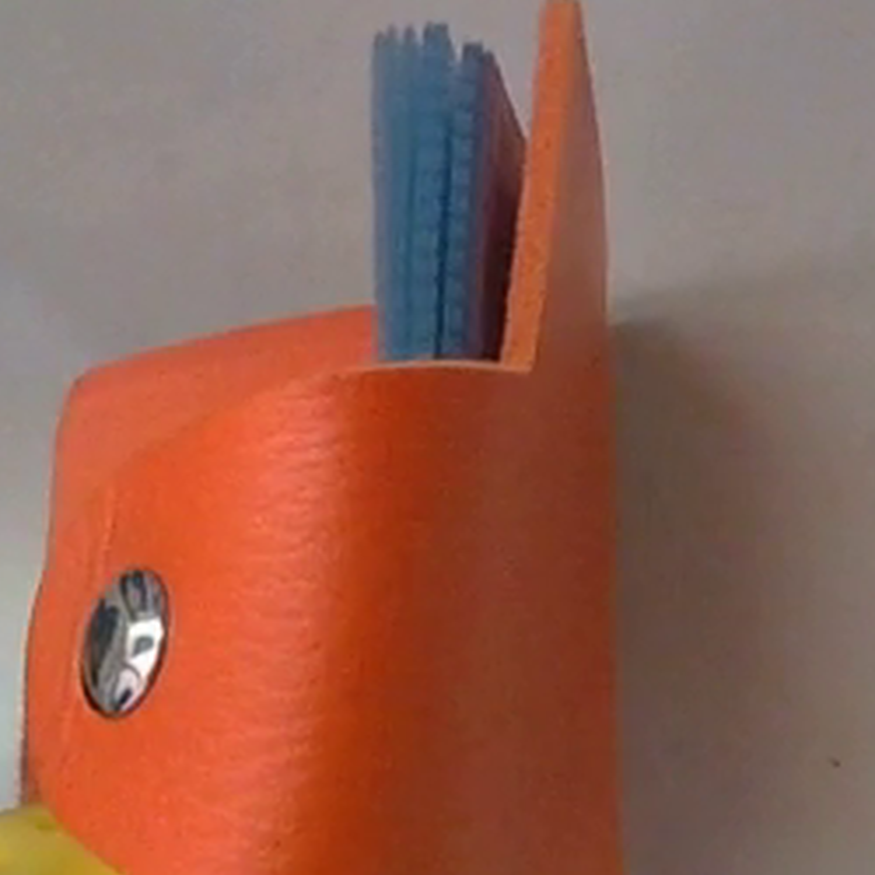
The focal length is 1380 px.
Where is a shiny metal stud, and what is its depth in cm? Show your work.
Pixel: (127, 631)
Opposite edges: (110, 717), (140, 569)
Size in pixels = √((140 − 110)² + (717 − 569)²) = 151 px
True size ≈ 1.0 cm
Depth = focal length × true size ÷ size in pixels = 1380 × 1.0 ÷ 151 = 9.1 cm
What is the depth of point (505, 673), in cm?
9.1
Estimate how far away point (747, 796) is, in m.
0.157
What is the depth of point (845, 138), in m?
0.144
